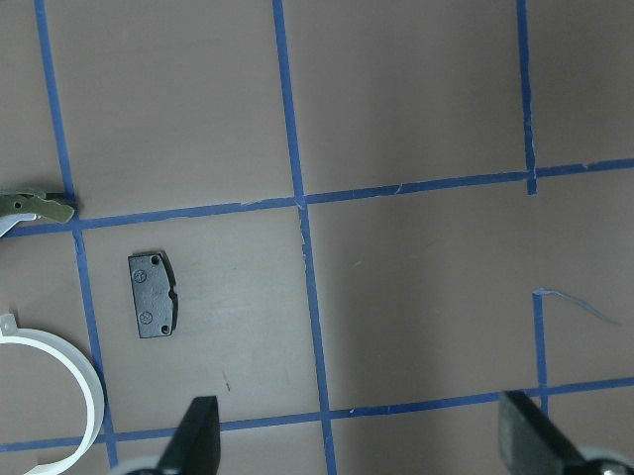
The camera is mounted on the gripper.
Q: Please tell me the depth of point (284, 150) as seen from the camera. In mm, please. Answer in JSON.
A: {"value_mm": 478}
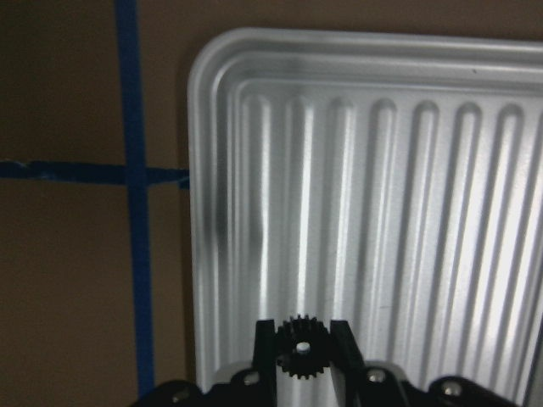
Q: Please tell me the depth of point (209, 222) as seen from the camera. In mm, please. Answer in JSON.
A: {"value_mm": 198}
